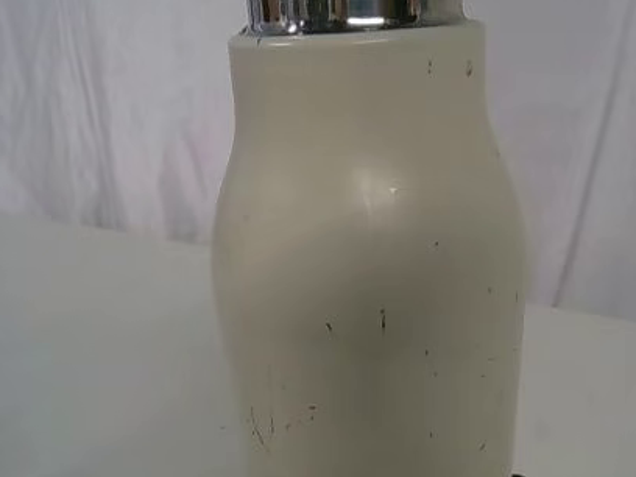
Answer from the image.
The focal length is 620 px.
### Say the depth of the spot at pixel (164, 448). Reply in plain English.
That's 32.7 cm.

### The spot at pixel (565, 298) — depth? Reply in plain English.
It's 48.1 cm away.

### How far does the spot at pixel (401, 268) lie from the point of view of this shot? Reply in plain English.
Roughly 10.5 cm.

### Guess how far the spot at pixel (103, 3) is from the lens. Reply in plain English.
Its depth is about 63.2 cm.

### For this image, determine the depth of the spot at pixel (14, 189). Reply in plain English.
That's 80.6 cm.

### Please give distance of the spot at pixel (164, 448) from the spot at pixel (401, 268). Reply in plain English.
That's roughly 26.5 cm.

